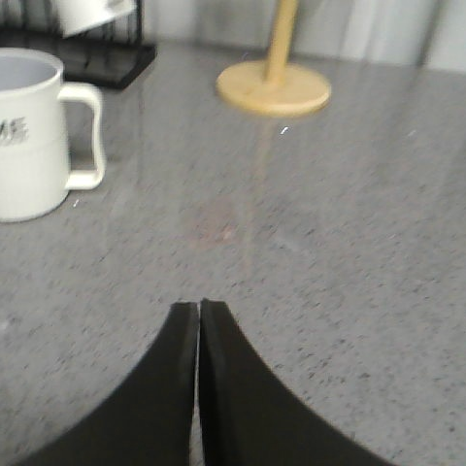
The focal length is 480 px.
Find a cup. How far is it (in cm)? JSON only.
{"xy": [0, 96], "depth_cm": 30.1}
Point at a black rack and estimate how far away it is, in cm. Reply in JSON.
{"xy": [108, 55], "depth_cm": 60.4}
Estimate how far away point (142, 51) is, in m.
0.648
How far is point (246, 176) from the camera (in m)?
0.424
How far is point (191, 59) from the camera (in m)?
0.646
